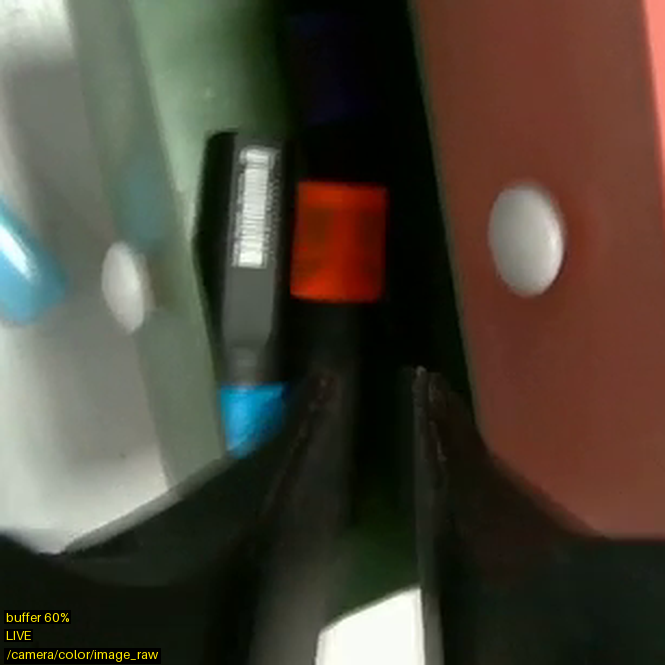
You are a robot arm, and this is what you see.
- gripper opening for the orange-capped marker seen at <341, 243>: 1.0 inches
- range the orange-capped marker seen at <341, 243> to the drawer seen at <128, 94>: 3.0 inches
